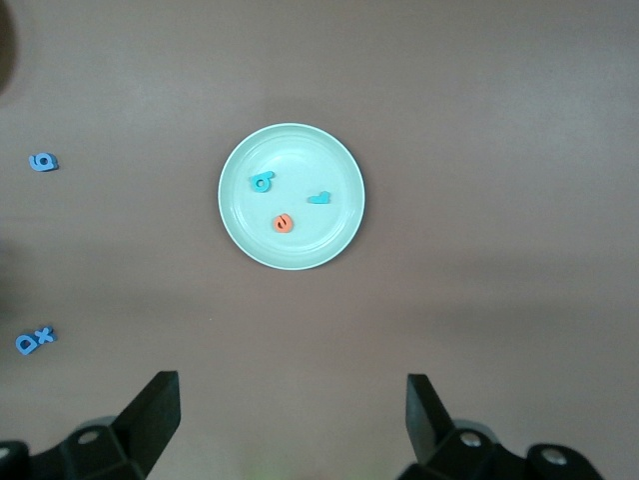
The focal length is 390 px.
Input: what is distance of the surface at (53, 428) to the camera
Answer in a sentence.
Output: The scene depth at the surface at (53, 428) is 638 millimeters.
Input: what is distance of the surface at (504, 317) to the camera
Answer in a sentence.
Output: The scene depth at the surface at (504, 317) is 568 millimeters.
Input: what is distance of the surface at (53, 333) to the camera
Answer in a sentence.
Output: The scene depth at the surface at (53, 333) is 605 millimeters.
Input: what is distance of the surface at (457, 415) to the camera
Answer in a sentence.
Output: The scene depth at the surface at (457, 415) is 598 millimeters.
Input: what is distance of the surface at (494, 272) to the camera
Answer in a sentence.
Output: The scene depth at the surface at (494, 272) is 556 millimeters.
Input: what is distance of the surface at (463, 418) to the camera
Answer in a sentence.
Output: The scene depth at the surface at (463, 418) is 599 millimeters.
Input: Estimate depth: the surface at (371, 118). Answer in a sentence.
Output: Seen from the camera, the surface at (371, 118) lies at a depth of 523 millimeters.
